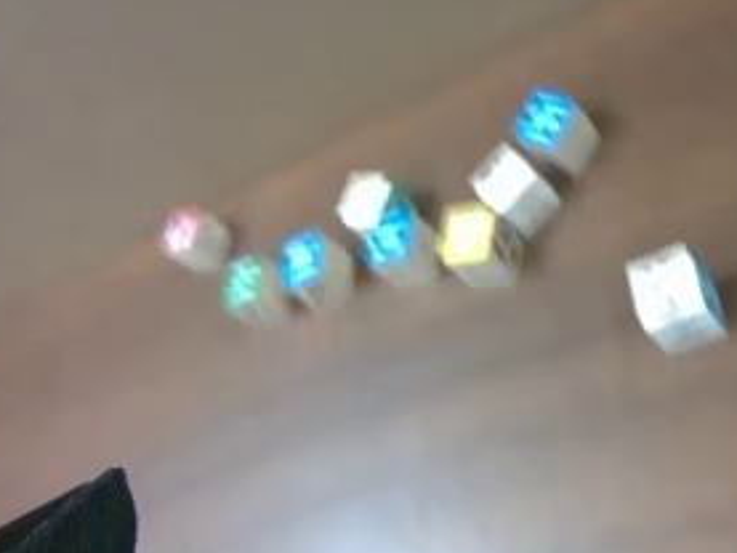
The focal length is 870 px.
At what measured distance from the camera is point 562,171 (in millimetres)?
484

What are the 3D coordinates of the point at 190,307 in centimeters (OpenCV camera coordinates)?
(-12.3, 2.1, 66.6)

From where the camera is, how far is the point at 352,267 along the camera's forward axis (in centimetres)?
56.3

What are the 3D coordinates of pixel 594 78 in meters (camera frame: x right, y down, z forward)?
(0.136, -0.120, 0.501)

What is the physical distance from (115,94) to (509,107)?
10.61 inches

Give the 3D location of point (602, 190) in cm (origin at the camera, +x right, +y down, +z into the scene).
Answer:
(12.9, -4.7, 46.0)

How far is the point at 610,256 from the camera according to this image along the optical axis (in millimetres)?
437

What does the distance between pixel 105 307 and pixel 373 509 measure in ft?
1.178

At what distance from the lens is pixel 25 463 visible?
2.326ft

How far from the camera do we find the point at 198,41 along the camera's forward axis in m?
0.577

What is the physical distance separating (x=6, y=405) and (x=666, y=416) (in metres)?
0.571

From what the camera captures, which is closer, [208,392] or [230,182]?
[208,392]

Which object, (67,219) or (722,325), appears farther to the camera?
(67,219)

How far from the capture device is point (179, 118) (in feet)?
2.092

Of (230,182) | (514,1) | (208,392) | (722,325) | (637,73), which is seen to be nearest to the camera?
(722,325)

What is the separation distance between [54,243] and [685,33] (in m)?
0.536

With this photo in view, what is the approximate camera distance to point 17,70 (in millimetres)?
607

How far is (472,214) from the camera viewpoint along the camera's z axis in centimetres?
47.4

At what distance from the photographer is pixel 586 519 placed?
38.2cm

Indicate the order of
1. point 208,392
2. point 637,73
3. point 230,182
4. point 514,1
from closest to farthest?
point 637,73
point 514,1
point 208,392
point 230,182

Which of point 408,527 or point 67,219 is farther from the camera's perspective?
point 67,219

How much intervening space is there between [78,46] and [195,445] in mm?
264

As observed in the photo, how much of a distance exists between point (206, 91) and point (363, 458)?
0.280 metres
